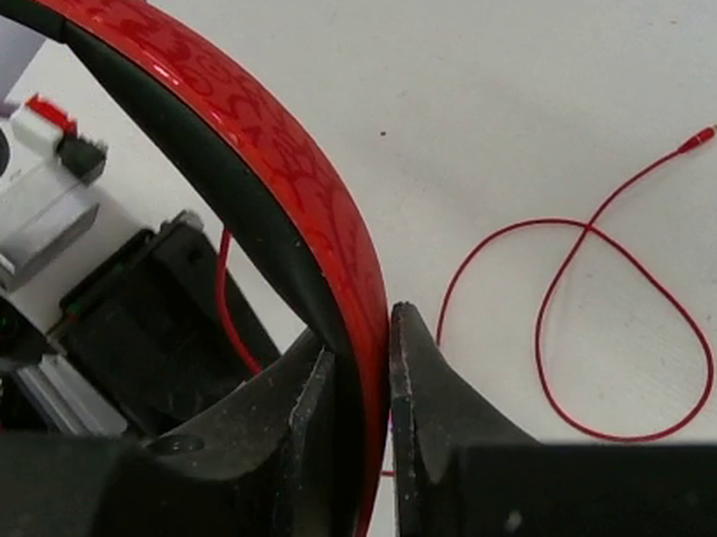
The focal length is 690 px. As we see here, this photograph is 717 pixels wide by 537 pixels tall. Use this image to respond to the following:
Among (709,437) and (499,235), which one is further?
(499,235)

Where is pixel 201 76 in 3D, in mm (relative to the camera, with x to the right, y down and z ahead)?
(-25, -30, 109)

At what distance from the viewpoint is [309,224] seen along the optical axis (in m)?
0.110

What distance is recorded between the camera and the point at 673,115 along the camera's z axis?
44.9cm

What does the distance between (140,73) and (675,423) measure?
15.27 inches

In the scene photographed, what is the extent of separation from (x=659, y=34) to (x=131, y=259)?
1.277ft

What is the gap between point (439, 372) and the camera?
105 mm

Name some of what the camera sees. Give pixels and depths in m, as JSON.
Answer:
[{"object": "little plug", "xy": [714, 129], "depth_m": 0.433}]

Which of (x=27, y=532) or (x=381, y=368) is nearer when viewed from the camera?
(x=27, y=532)

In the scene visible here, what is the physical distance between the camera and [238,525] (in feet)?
0.174

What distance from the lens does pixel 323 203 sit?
11.5cm

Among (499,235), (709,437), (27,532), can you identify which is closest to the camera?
(27,532)

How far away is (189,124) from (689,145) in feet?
1.357

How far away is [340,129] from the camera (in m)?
0.582

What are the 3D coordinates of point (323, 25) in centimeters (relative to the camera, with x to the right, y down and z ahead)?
(-3.2, -22.2, 62.5)

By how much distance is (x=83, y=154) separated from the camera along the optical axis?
0.260 meters

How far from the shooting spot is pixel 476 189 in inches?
19.88

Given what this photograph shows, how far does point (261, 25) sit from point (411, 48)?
0.576 feet
